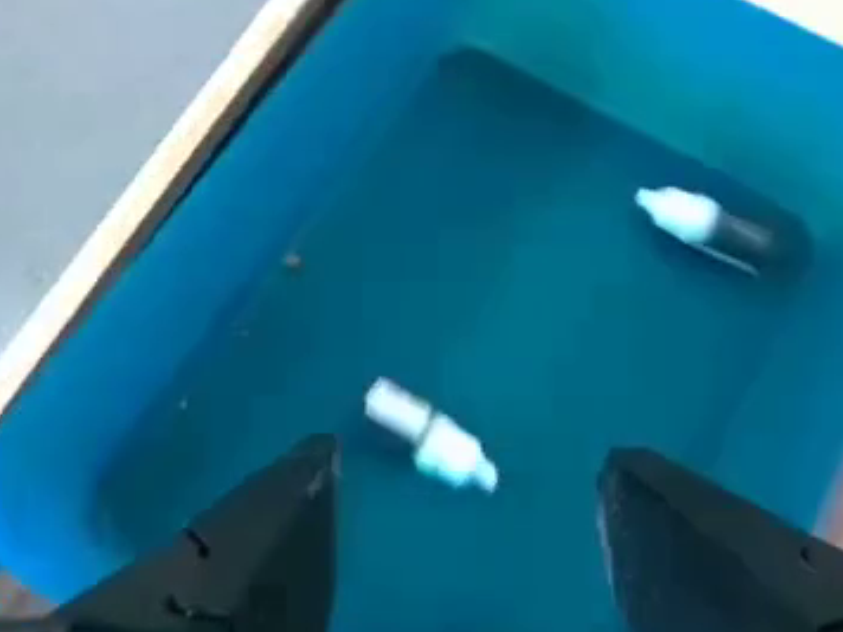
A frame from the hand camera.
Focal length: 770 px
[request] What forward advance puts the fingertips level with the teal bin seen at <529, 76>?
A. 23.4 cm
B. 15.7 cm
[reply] A
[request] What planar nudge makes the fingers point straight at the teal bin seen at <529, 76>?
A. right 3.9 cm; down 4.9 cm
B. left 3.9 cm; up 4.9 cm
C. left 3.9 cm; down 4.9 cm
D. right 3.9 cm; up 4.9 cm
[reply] D
